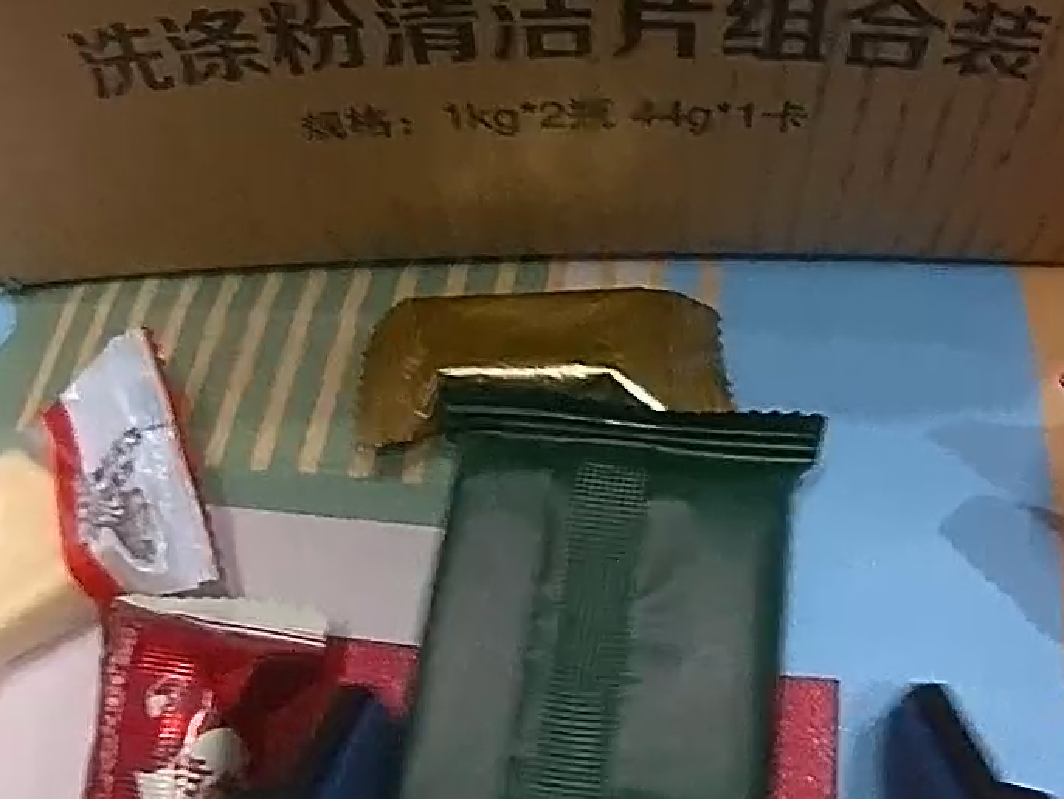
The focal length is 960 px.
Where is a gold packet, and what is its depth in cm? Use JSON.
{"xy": [638, 343], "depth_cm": 14.4}
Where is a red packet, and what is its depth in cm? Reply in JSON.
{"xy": [216, 692], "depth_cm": 10.7}
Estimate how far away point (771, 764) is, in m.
0.115
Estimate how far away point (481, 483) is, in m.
0.129
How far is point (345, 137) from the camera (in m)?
0.130
